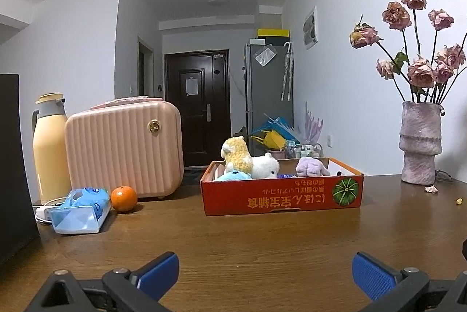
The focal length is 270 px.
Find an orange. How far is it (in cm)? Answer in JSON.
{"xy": [123, 197], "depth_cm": 53.4}
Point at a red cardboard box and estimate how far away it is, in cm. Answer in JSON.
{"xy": [256, 196], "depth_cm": 52.1}
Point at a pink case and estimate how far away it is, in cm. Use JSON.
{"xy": [115, 145], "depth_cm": 56.9}
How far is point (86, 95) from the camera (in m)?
2.315
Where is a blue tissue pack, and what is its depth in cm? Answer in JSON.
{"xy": [84, 209], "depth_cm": 41.9}
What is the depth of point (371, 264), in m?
0.119
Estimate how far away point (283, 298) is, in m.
0.281
